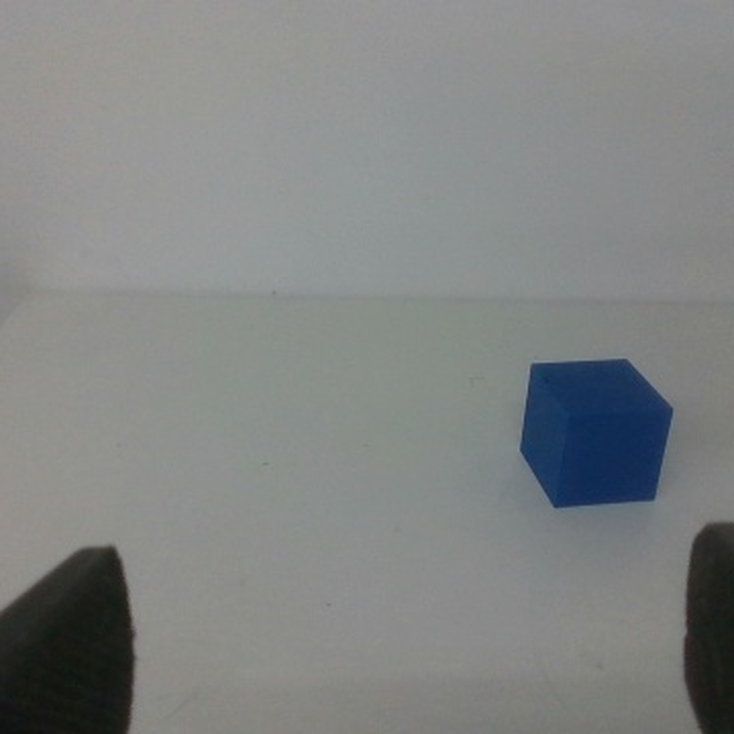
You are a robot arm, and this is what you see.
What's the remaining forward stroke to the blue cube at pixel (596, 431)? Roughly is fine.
0.28 meters

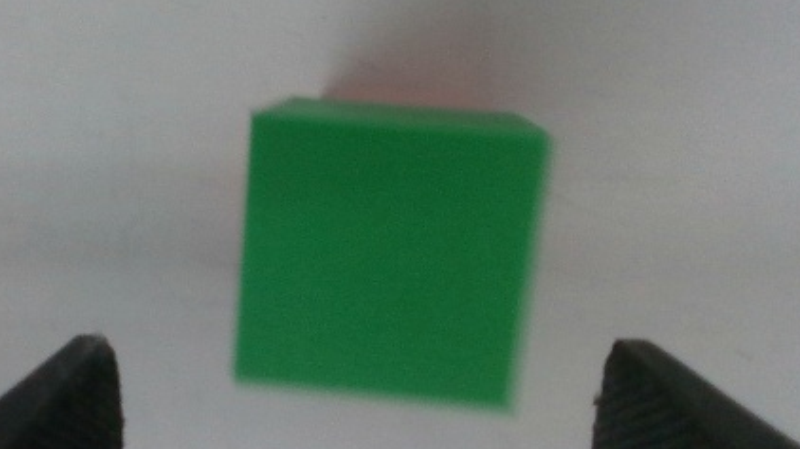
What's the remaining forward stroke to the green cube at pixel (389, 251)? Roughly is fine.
0.04 meters

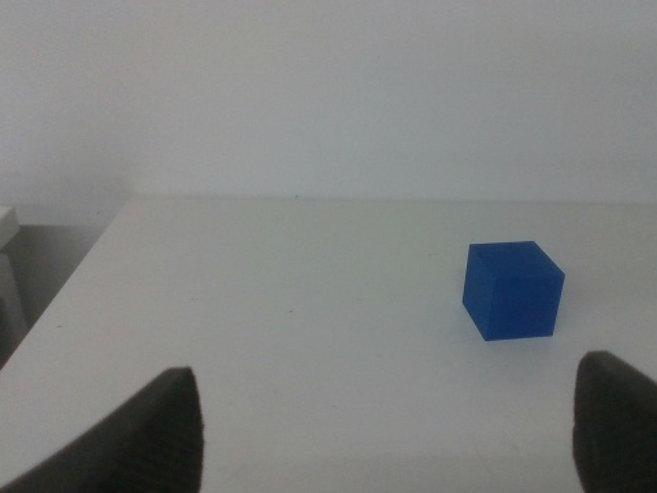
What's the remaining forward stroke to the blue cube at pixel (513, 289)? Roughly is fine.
0.28 meters

